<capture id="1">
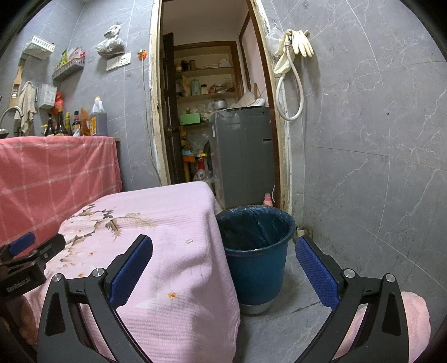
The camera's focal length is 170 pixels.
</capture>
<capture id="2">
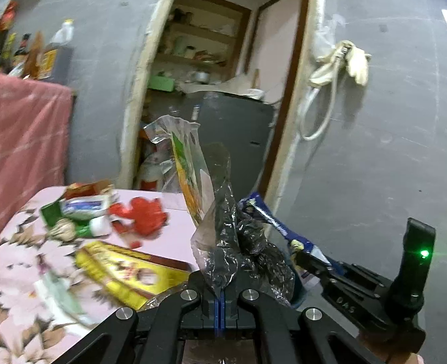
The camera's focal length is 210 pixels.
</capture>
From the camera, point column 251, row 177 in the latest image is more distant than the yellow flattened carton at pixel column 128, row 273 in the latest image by 117.7 cm.
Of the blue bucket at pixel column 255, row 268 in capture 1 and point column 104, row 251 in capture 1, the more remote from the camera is the blue bucket at pixel column 255, row 268 in capture 1.
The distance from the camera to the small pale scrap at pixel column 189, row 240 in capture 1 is 29.0 cm.
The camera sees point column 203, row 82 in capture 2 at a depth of 188.0 cm.
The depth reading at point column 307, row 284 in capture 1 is 62.1 cm.
